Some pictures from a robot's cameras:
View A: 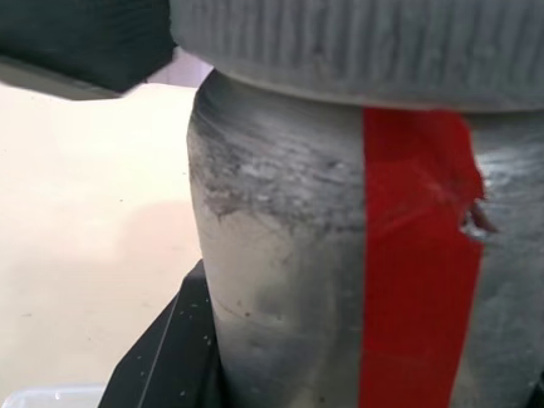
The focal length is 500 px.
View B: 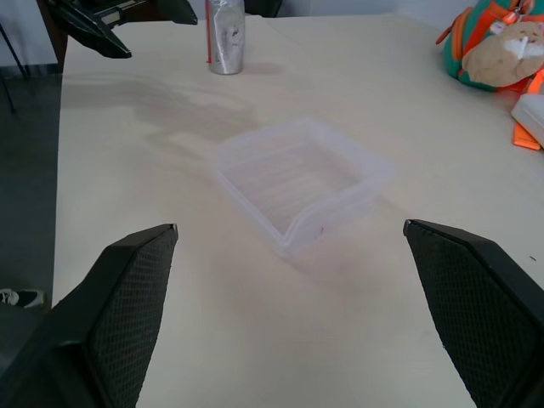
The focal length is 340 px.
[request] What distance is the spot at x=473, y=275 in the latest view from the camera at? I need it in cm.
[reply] 7.0 cm.
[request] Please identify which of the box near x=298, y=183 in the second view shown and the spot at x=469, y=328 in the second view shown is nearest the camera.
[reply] The spot at x=469, y=328 in the second view shown.
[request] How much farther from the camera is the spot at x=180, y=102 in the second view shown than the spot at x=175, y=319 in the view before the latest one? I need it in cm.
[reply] 34.4 cm.
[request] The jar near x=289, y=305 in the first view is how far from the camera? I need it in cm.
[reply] 5.3 cm.
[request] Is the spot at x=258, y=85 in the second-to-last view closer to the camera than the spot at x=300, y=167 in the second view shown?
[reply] Yes.
